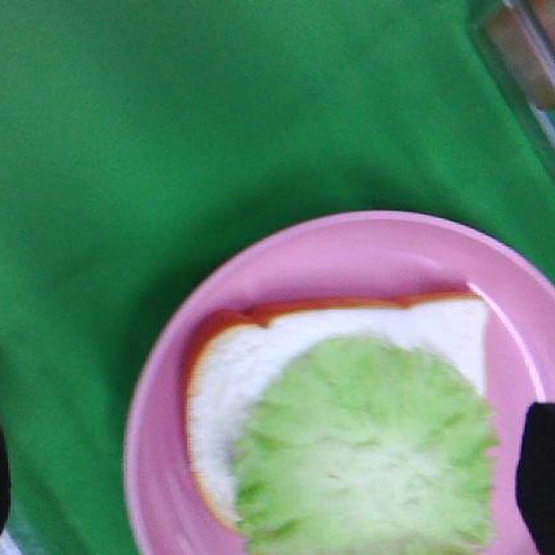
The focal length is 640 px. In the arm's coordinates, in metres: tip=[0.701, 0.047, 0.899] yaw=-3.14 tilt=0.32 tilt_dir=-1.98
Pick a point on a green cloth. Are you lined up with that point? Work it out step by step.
Green cloth: pixel (61, 161)
Spot straight below the gripper: (209, 337)
Offset right in the picture ~ -0.061 m
Offset up in the picture ~ 0.071 m
Picture right, in the arm's axes = (cos(yaw), sin(yaw)) = (cos(-3.14), sin(-3.14)) = (-1.000, -0.002)
Picture up, in the arm's axes = (-sin(yaw), cos(yaw)) = (0.002, -1.000)
Move = offset right * picture right + offset up * picture up = -0.061 * (-1.000, -0.002) + 0.071 * (0.002, -1.000) = (0.061, -0.071) m
New position = tip + move = (0.701, 0.047) + (0.061, -0.071) = (0.762, -0.024) m
Distance to move = sqrt(0.061**2 + (-0.071)**2) = 0.094 m
Lined up (within 0.02 m)? 0.094 >= 0.02, so no
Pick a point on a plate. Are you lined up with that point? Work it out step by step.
Plate: pixel (367, 254)
Spot straight below the gripper: (209, 337)
Offset right in the picture ~ 0.068 m
Offset up in the picture ~ 0.035 m
Picture right, in the arm's axes = (cos(yaw), sin(yaw)) = (cos(-3.14), sin(-3.14)) = (-1.000, -0.002)
Picture up, in the arm's axes = (-sin(yaw), cos(yaw)) = (0.002, -1.000)
Move = offset right * picture right + offset up * picture up = 0.068 * (-1.000, -0.002) + 0.035 * (0.002, -1.000) = (-0.068, -0.035) m
New position = tip + move = (0.701, 0.047) + (-0.068, -0.035) = (0.633, 0.012) m
Distance to move = sqrt((-0.068)**2 + (-0.035)**2) = 0.076 m
Lined up (within 0.02 m)? 0.076 >= 0.02, so no
